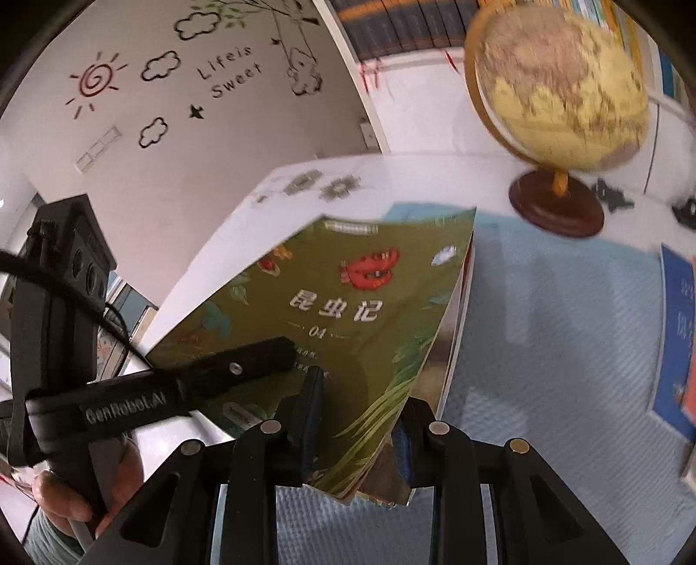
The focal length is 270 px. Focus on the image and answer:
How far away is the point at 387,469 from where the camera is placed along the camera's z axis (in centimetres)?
13.0

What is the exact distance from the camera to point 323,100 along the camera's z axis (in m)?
1.58

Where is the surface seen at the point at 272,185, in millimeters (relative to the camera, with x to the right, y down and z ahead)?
(-179, -283, 552)

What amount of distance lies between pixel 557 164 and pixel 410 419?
0.873ft

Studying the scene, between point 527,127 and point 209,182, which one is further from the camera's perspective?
point 209,182

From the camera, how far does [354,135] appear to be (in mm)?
1994

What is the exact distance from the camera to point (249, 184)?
137.4 cm

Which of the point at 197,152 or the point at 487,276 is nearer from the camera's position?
the point at 487,276

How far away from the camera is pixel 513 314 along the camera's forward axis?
0.20 meters

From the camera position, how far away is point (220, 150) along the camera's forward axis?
113.7 cm

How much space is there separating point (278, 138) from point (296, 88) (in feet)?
1.45

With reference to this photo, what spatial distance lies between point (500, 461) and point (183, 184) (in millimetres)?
1482

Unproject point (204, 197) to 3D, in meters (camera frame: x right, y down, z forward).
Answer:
(-0.771, -0.583, 1.170)

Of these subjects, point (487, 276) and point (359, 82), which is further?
point (359, 82)

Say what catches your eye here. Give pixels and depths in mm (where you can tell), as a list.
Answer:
- pale blue mat (544,326): 181 mm
- blue book (679,326)
- globe (557,83)

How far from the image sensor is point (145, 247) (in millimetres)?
999

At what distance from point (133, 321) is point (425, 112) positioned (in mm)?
1523

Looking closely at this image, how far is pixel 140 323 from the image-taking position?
102.2cm
